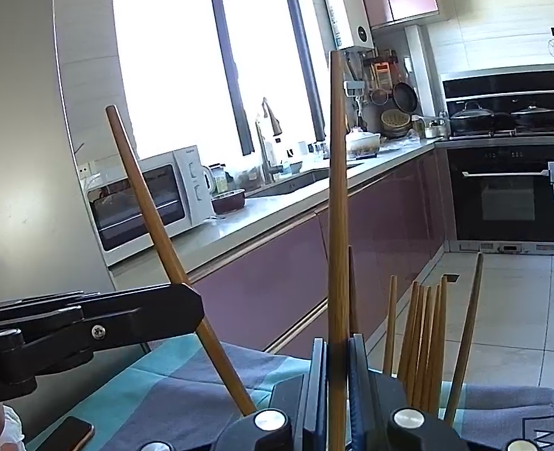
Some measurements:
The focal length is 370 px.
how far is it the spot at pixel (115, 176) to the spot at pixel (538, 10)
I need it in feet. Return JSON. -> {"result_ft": 9.0}
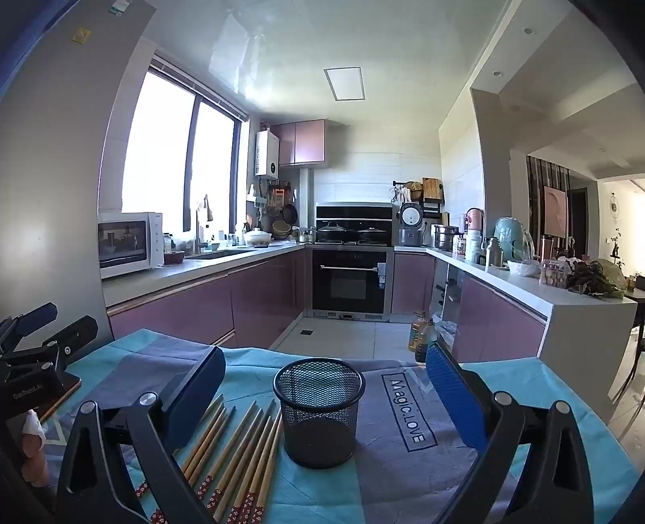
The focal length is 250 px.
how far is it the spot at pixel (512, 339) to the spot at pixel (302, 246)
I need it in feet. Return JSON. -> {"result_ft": 6.5}
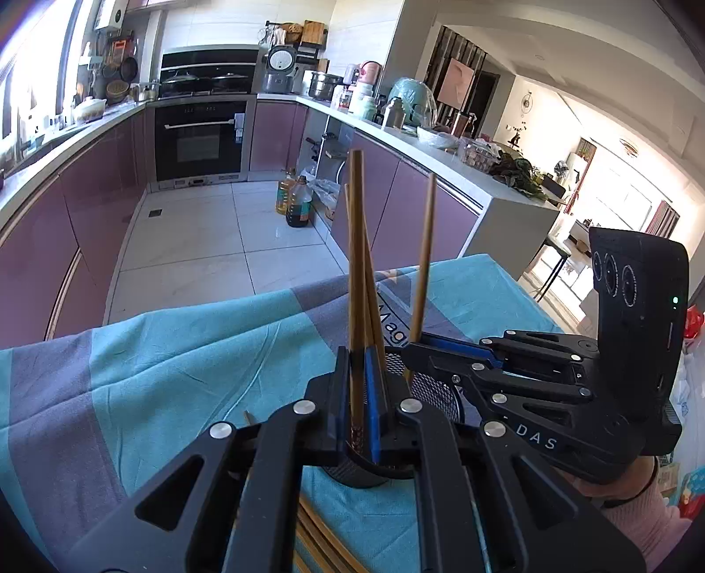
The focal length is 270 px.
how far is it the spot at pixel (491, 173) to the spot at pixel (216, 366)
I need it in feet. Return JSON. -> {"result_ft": 3.3}
